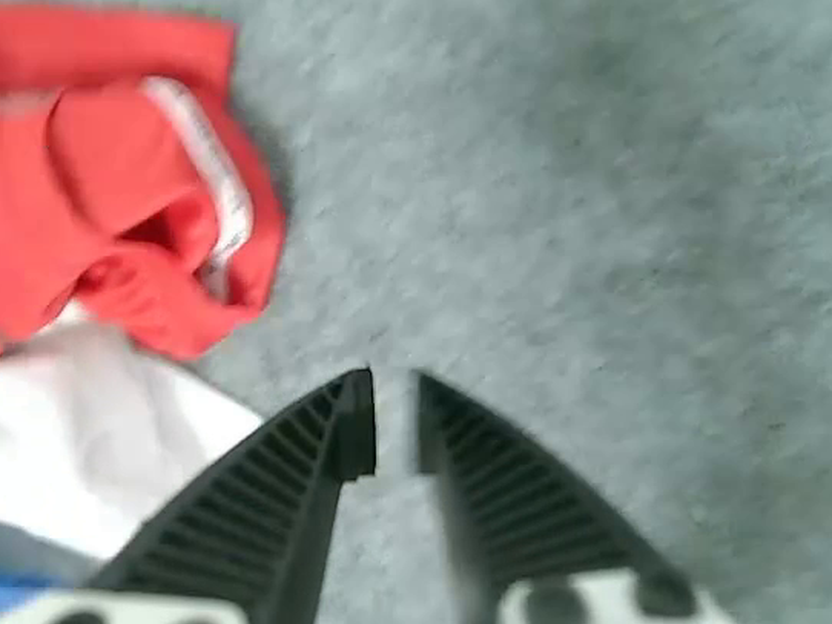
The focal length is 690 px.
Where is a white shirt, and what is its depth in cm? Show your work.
Pixel: (72, 437)
Endpoints: (22, 529), (130, 344)
Size in pixels = √((130 − 22)² + (529 − 344)²) = 214 px
Actual size ≈ 7.3 cm
Distance = focal length × actual size / size in pixels = 690 × 7.3 / 214 = 23.5 cm
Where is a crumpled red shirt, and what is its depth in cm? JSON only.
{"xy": [97, 192], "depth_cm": 22.0}
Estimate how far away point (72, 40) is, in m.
0.262
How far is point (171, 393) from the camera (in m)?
0.274
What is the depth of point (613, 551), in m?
0.083
